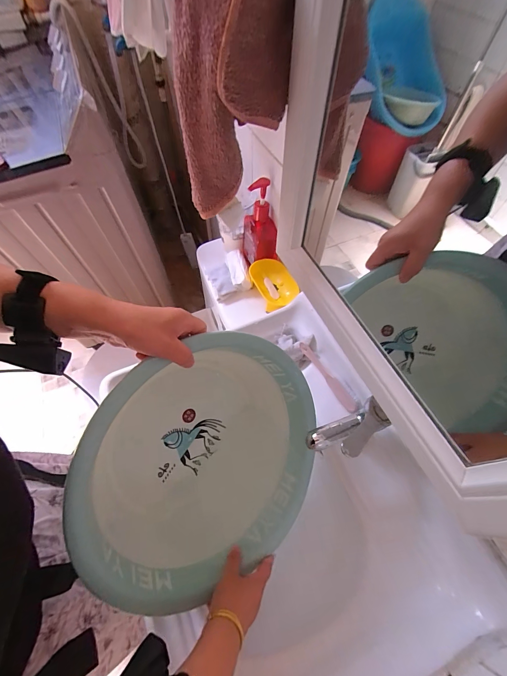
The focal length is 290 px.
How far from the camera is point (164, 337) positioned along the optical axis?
1.107ft

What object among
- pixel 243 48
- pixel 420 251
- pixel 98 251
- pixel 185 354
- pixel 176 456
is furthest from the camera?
pixel 98 251

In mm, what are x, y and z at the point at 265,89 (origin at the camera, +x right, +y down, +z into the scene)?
(10, -195, 229)

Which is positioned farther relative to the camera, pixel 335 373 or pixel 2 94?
pixel 2 94

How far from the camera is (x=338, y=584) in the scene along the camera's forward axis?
46.5 centimetres

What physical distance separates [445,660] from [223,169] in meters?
0.67

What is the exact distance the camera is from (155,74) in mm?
1195

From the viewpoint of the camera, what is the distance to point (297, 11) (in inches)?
8.25

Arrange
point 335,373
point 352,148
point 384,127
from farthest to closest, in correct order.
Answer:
point 384,127 → point 352,148 → point 335,373

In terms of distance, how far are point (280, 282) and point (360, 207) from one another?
1.88 m

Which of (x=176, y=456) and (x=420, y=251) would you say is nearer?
(x=420, y=251)

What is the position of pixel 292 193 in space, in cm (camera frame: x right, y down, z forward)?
(4.3, -16.0, 32.3)

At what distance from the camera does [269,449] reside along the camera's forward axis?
551 mm

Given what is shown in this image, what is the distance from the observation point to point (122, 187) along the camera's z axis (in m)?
0.88

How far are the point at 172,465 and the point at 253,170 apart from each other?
0.75m

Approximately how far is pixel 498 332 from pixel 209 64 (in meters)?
0.59

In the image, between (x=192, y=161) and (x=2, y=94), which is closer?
(x=192, y=161)

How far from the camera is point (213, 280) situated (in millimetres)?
780

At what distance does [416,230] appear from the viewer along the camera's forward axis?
0.42 metres

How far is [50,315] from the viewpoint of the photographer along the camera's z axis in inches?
12.19

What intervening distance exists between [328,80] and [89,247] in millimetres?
972

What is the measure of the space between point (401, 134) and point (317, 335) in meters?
1.89

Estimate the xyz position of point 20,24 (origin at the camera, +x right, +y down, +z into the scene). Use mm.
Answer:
(-1029, -1382, 1285)
